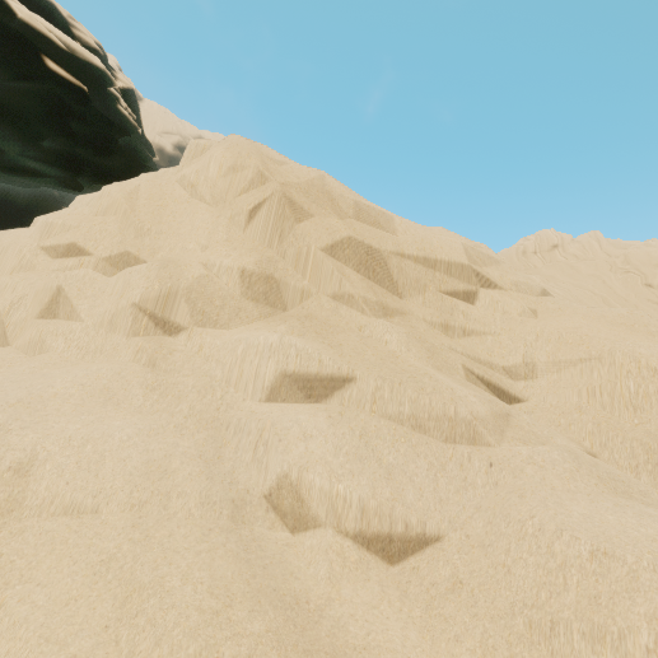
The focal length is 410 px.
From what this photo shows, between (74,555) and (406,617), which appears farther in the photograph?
(74,555)

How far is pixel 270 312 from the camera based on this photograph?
222cm

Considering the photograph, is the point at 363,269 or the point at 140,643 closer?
the point at 140,643

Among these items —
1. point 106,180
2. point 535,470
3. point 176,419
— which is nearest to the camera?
point 535,470

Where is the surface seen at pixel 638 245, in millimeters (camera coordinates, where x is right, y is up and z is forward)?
(34595, 9473, 43460)

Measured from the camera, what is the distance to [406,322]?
2274mm

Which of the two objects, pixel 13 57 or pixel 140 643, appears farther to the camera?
pixel 13 57

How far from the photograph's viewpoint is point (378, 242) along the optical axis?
8.58 ft

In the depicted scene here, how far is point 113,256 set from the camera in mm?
2655

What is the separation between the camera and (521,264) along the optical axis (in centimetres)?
4647

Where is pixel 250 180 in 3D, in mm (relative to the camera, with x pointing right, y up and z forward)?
(-537, 1032, 2775)

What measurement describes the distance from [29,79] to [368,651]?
44.8ft

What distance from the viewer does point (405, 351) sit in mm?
1883

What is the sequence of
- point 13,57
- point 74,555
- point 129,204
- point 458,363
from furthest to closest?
point 13,57
point 129,204
point 458,363
point 74,555

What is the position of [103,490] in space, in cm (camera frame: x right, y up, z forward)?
(-67, -48, 129)

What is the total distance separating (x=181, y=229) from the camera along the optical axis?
2757mm

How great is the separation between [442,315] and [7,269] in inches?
111

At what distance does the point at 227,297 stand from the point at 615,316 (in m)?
2.33

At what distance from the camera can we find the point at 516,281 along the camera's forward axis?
2.76 meters

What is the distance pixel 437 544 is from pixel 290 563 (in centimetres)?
44

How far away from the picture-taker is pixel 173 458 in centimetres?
141

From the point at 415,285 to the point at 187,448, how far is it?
162cm

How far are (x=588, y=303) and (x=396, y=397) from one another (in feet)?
137
